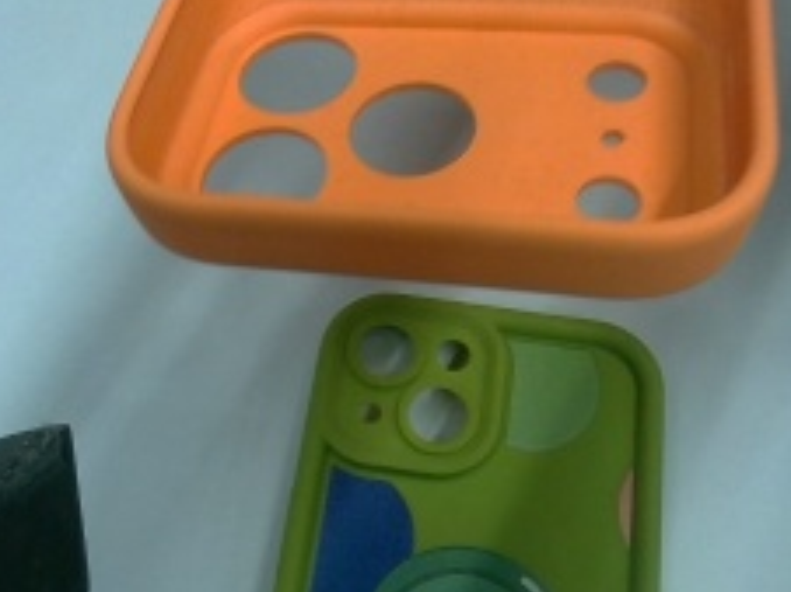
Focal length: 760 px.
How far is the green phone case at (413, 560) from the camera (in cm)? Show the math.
Physical size ≈ 7.5 cm
Endpoints: (282, 557), (656, 568)
Apparent size = sqrt((656 - 282)^2 + (568 - 557)^2) = 374 px
Depth = focal length * physical size / apparent size = 760 * 7.5 / 374 = 15.2 cm
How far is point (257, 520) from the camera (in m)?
0.167
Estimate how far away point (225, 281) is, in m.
0.187
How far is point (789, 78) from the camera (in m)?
0.207
